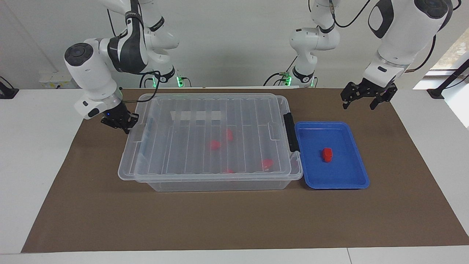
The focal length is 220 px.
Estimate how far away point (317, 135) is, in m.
1.069
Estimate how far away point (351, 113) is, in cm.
115.8
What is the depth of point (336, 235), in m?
0.813
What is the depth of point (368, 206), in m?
0.881
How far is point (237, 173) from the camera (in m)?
0.754
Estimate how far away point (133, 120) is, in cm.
77.6
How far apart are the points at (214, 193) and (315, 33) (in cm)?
90.3
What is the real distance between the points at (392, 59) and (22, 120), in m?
1.516
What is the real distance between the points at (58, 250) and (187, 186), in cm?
47.6
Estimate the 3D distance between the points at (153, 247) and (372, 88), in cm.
86.6
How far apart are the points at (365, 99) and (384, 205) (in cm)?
58.6
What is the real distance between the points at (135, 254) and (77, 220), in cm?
26.2
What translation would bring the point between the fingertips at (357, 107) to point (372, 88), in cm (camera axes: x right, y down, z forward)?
-2.1, -4.1, -11.5
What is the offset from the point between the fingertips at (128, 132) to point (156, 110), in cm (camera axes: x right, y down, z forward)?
8.6, -8.6, 6.1
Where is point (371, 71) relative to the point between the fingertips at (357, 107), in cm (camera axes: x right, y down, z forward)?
-6.6, -7.1, -18.4
